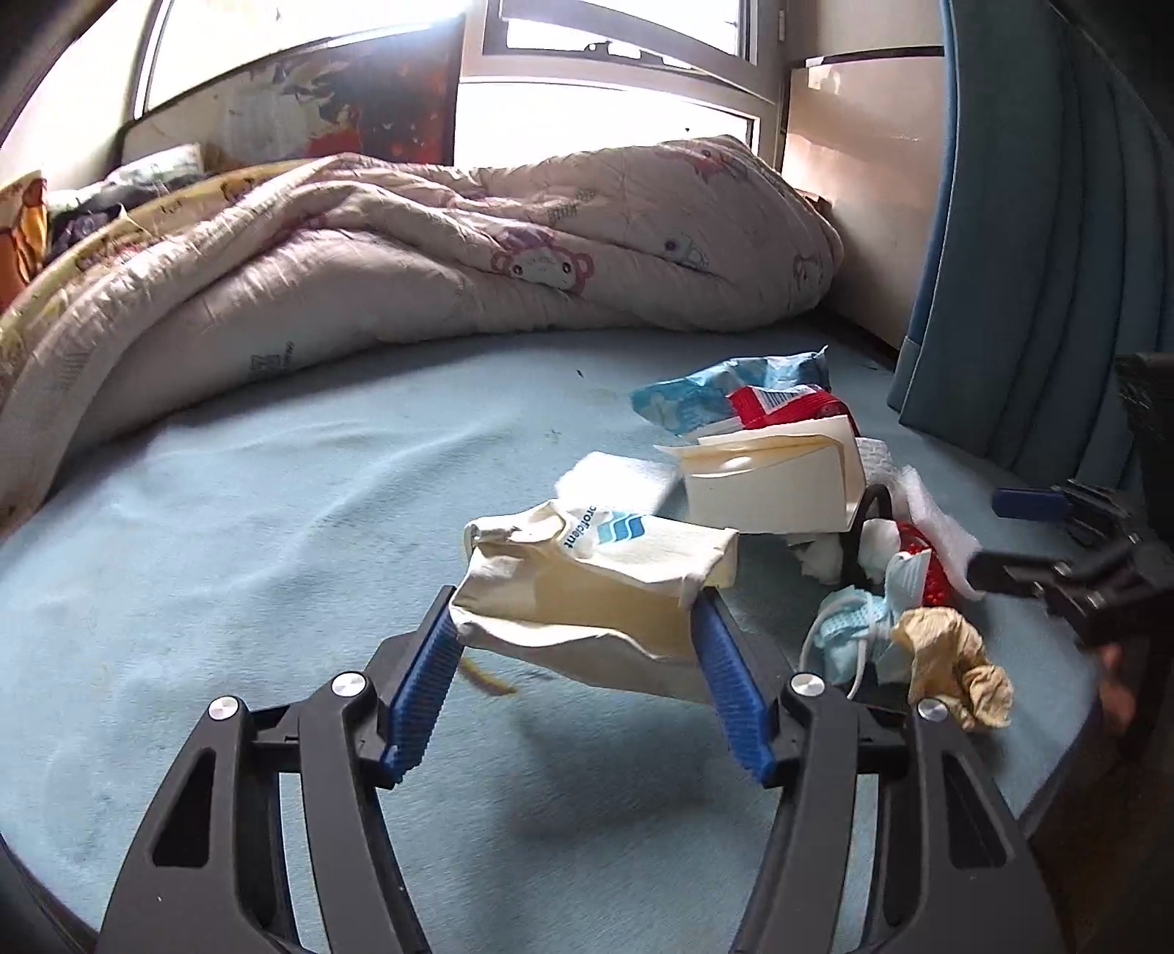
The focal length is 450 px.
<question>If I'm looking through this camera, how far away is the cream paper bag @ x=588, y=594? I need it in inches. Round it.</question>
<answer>~4 inches</answer>
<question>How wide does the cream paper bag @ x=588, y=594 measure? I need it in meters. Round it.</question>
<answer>~0.05 meters</answer>
